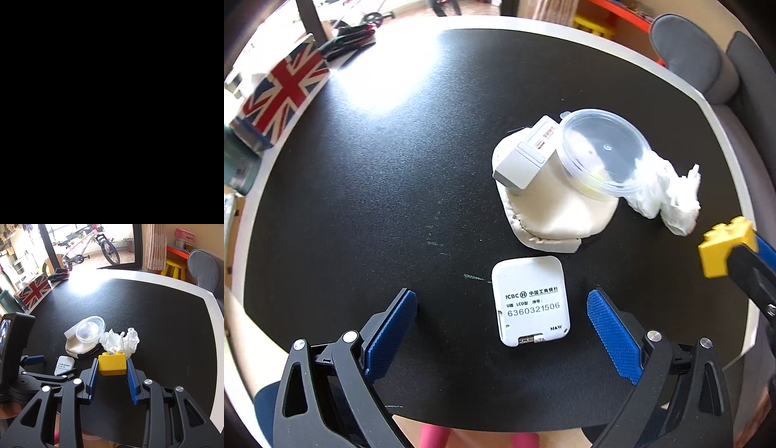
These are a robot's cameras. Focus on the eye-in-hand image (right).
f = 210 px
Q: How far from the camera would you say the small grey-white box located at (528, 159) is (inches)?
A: 4.3 in
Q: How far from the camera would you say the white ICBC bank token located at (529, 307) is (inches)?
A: 4.2 in
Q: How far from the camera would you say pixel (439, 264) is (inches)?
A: 4.6 in
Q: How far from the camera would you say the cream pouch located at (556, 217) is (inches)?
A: 4.4 in
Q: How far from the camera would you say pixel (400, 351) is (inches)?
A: 4.0 in
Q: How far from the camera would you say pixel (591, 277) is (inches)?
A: 4.7 in
